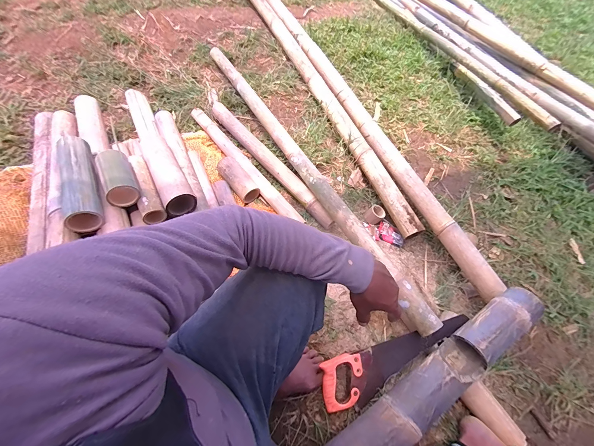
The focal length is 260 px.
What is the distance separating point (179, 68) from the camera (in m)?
1.272

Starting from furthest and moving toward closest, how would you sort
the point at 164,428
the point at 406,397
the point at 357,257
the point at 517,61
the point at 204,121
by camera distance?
the point at 517,61
the point at 204,121
the point at 406,397
the point at 357,257
the point at 164,428

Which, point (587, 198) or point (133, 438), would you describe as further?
point (587, 198)

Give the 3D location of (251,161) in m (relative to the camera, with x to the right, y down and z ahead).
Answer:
(-0.181, -0.244, 1.019)

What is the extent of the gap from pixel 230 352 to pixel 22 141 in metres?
1.199

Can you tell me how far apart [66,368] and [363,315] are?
38.7 cm

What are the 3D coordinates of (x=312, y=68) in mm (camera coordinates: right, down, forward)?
(74, -761, 1261)

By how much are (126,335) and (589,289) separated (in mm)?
1478

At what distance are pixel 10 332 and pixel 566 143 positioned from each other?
1.942 meters

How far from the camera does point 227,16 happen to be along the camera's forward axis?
1550 millimetres

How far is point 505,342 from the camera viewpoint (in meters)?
0.644

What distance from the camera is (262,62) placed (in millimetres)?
1358

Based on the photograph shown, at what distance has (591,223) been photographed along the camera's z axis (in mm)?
1149

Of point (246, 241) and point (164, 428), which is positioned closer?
point (164, 428)

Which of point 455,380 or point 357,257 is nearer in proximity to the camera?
point 357,257

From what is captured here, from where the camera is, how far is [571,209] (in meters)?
1.175

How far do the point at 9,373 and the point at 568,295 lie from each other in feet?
4.557

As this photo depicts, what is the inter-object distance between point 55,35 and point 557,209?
8.655 feet

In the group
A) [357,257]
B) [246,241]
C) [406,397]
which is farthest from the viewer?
[406,397]

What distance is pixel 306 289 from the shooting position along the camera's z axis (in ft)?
1.281

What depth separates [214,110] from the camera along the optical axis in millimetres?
1092

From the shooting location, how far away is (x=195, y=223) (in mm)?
282

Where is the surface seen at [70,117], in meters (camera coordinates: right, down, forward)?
(-0.732, -0.342, 0.831)
